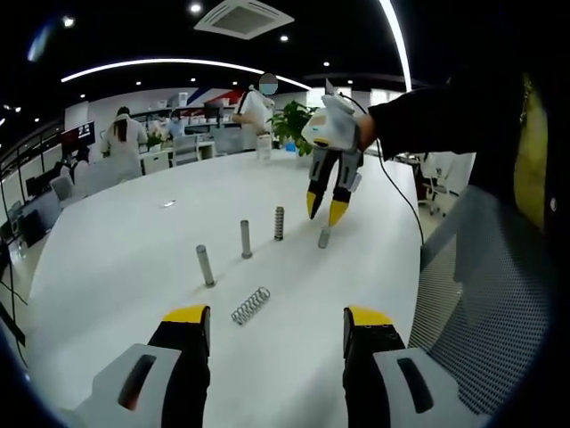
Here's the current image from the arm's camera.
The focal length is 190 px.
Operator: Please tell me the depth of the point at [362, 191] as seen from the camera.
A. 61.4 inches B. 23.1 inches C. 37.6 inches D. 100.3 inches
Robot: B
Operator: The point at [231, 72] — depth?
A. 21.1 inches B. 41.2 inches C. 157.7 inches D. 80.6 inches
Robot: C
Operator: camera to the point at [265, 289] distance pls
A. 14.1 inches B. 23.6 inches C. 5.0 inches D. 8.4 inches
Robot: D
